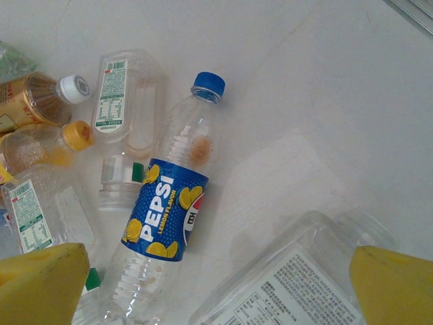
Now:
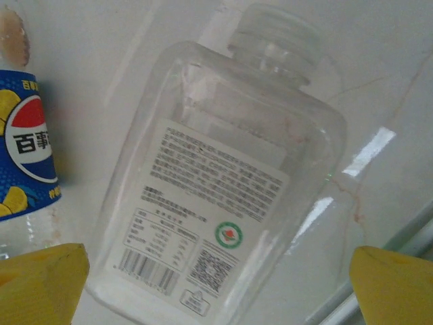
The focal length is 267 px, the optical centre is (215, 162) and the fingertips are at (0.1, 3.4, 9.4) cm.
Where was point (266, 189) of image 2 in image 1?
[343, 318]
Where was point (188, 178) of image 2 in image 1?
[295, 288]
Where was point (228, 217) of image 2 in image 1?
[311, 324]
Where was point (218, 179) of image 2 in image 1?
[314, 297]
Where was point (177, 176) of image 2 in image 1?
[289, 284]
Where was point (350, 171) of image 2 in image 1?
out of view
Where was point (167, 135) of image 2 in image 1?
[294, 257]
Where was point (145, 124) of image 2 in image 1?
[284, 246]
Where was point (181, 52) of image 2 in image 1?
[317, 218]
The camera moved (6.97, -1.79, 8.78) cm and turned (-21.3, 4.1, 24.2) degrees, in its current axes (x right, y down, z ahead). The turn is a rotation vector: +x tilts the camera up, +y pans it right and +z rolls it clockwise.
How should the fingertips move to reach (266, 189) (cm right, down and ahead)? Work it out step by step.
Same point in image 1: (343, 318)
Lens distortion: small
With the camera's turn undone = (343, 318) rotated by (21.3, -4.1, -24.2) degrees = (336, 152)
Parallax in x = 336 - 266 = 70 px
Pixels from centre = 336 - 215 = 121 px
Depth = (focal length * move right - pixels from centre * move ahead) / parallax = (267 * 6.97 - 121 * 8.78) / 70 = (1860.99 - 1062.38) / 70 = 798.61 / 70 = 11.4 cm
Right of the camera = (x - centre x) * depth / focal length = (266 - 215) * 11.4 / 267 = 2.2 cm
Down from the camera = (y - centre y) * depth / focal length = (189 - 162) * 11.4 / 267 = 1.2 cm
Offset = (right, down, depth) - fingertips = (2.2, 1.2, 11.4) - (0.1, 3.4, 9.4) = (2.1, -2.2, 2.0) cm
Between the fingers? no
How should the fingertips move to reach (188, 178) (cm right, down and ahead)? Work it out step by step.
Same point in image 1: (295, 288)
Lens distortion: small
With the camera's turn undone = (295, 288) rotated by (21.3, -4.1, -24.2) degrees = (291, 147)
Parallax in x = 291 - 188 = 103 px
Pixels from centre = 291 - 215 = 76 px
Depth = (focal length * move right - pixels from centre * move ahead) / parallax = (267 * 6.97 - 76 * 8.78) / 103 = (1860.99 - 667.28) / 103 = 1193.71 / 103 = 11.6 cm
Right of the camera = (x - centre x) * depth / focal length = (188 - 215) * 11.6 / 267 = -1.2 cm
Down from the camera = (y - centre y) * depth / focal length = (178 - 162) * 11.6 / 267 = 0.7 cm
Offset = (right, down, depth) - fingertips = (-1.2, 0.7, 11.6) - (0.1, 3.4, 9.4) = (-1.3, -2.7, 2.2) cm
Between the fingers? no
